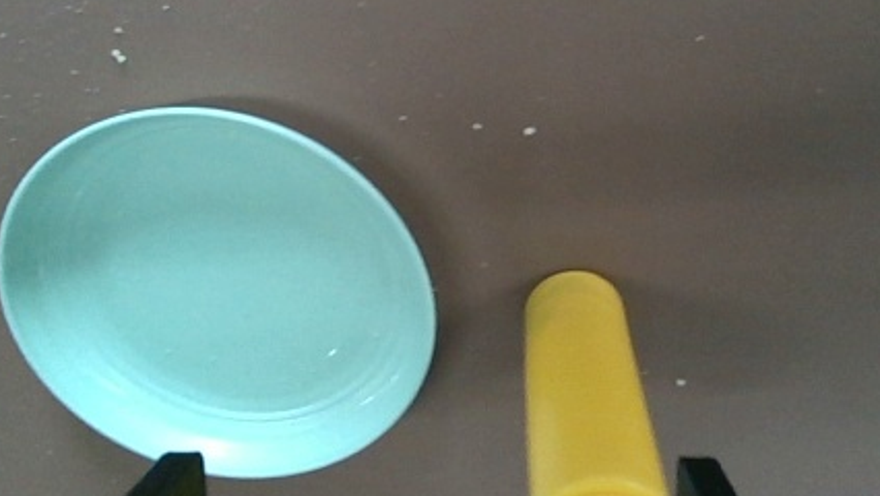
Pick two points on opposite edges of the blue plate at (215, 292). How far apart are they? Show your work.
True size ≈ 19.6 cm
Edge pixels: (1, 232), (431, 350)
Size in the image = √((431 − 1)² + (350 − 232)²) = 446 px
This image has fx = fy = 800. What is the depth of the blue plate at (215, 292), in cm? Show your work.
Depth = focal length × true size ÷ size in the image = 800 × 19.6 ÷ 446 = 35.2 cm
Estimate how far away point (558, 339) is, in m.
0.331
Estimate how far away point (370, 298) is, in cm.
38.1
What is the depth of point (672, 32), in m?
0.333
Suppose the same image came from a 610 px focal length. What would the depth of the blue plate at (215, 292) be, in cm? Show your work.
Depth = focal length × true size ÷ size in the image = 610 × 19.6 ÷ 446 = 26.8 cm
